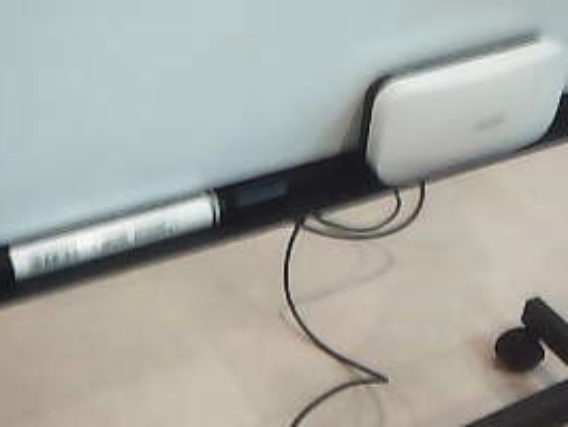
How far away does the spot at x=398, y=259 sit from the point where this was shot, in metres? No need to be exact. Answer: 1.5
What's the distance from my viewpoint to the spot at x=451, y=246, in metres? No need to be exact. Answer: 1.5
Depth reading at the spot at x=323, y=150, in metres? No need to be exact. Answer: 0.5
